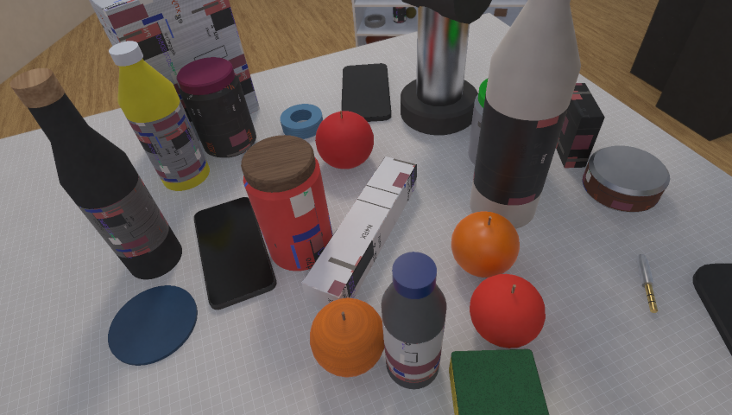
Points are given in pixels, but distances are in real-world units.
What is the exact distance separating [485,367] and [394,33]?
6.739ft

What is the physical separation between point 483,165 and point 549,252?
0.120 metres

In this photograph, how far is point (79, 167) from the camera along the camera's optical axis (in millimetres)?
378

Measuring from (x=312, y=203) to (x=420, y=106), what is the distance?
10.70 inches

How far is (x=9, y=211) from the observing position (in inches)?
22.80

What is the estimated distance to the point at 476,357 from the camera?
367 millimetres

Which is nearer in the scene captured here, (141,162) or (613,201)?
(613,201)

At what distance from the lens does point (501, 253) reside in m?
0.418

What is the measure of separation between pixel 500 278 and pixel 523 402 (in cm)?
10.1

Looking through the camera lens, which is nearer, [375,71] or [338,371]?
[338,371]

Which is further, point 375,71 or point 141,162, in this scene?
point 375,71

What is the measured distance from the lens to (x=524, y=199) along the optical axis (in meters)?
0.466

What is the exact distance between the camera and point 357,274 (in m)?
0.443

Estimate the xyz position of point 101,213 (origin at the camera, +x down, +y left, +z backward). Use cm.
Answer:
(0.6, 24.6, -41.0)

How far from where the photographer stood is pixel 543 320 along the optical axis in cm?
37.9

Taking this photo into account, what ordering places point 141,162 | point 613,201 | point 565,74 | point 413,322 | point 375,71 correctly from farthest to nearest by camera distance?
point 375,71, point 141,162, point 613,201, point 565,74, point 413,322

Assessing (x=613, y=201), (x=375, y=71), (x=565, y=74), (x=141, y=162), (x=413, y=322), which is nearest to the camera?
(x=413, y=322)

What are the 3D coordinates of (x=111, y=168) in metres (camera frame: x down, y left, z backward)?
(-0.035, 0.227, -0.394)

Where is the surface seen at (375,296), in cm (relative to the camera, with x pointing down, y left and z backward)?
(9.1, -1.0, -45.4)

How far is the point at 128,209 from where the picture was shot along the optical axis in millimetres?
420

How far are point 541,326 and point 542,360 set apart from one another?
0.131 feet

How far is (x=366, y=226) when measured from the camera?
46.9cm

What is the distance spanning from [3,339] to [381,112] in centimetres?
52.2
